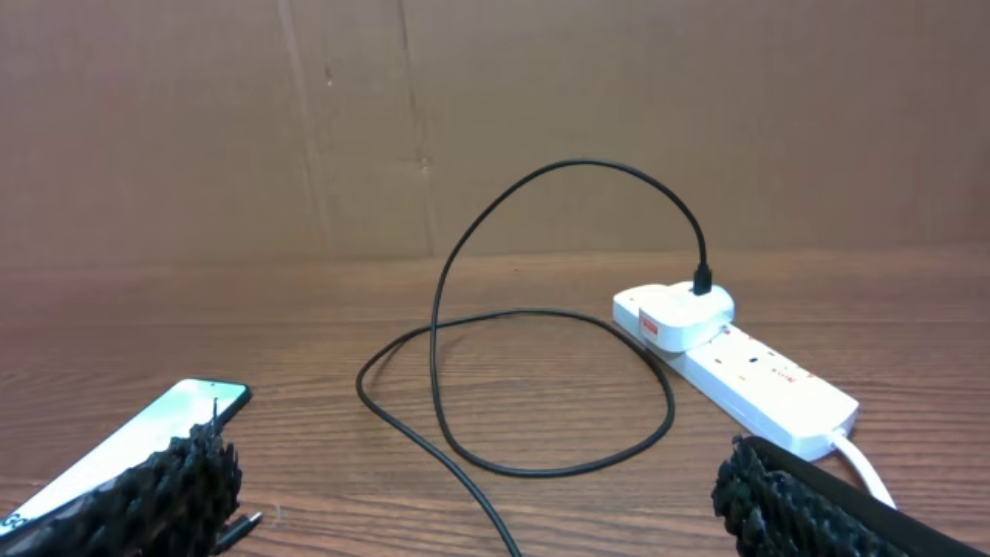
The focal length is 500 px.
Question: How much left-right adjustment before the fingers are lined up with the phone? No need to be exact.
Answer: That's 252 millimetres to the left.

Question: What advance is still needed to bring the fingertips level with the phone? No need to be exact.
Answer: Roughly 247 millimetres ahead of the tips.

